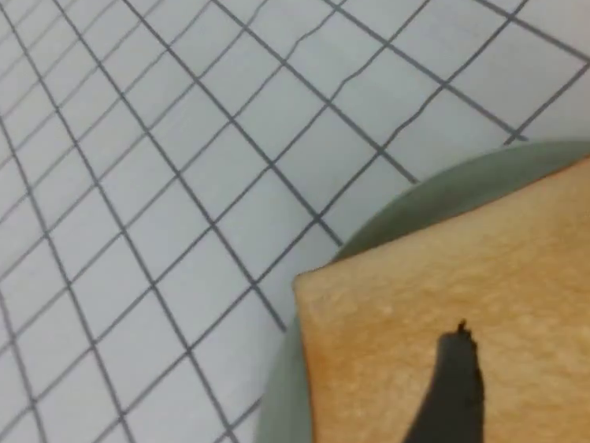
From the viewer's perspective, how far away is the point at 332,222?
336 millimetres

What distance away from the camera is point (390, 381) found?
23.5cm

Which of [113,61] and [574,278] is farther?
[113,61]

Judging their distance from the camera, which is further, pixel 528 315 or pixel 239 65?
pixel 239 65

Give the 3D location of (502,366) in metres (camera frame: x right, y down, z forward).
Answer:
(0.063, 0.045, 0.215)

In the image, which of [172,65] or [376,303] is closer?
[376,303]

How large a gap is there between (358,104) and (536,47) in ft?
0.309

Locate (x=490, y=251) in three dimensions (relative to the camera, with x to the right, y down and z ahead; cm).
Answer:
(6.5, 1.0, 23.2)

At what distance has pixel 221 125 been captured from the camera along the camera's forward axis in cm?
42.2

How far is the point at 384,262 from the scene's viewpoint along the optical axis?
0.252m

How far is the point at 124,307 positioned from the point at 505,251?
23.2 centimetres

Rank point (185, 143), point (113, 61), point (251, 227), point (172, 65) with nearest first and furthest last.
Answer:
point (251, 227), point (185, 143), point (172, 65), point (113, 61)

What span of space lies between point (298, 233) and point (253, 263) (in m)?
0.028

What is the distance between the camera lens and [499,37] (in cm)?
32.5

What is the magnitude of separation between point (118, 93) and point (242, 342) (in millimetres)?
242

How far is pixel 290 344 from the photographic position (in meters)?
0.293

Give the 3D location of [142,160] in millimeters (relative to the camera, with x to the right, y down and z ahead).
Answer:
(-92, -37, 451)

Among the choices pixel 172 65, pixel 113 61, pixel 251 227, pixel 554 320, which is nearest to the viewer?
pixel 554 320

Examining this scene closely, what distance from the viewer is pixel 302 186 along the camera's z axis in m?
0.359

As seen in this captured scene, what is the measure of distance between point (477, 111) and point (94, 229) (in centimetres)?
24.4

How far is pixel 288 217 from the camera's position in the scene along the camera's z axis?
1.162 feet

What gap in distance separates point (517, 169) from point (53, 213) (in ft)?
1.029

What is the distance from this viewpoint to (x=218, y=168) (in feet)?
1.327
